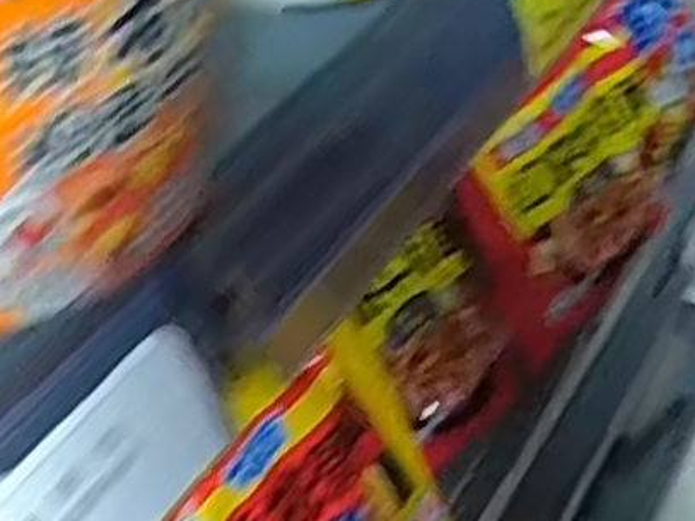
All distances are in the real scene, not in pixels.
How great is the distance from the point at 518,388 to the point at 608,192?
0.13 metres

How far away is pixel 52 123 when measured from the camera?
7.44 inches

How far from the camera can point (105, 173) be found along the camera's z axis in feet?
0.67

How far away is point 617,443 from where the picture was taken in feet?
5.04

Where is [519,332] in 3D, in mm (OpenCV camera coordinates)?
(102, 42, 674)

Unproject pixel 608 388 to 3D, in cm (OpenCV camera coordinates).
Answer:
(33.6, 16.4, 145.7)

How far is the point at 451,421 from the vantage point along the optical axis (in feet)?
2.01

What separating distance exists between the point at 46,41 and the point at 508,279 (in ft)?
1.67

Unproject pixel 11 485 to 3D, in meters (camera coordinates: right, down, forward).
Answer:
(-0.059, 0.040, 0.205)

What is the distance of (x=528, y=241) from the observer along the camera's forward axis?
65.5 cm

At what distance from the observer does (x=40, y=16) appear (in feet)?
0.57

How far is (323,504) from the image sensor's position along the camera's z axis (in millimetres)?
510

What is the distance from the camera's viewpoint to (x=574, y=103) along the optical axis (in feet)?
2.22

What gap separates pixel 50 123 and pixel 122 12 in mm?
21

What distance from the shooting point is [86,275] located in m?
0.22

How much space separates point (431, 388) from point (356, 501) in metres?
0.12

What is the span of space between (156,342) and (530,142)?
1.471ft

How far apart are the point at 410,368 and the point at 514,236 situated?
101mm
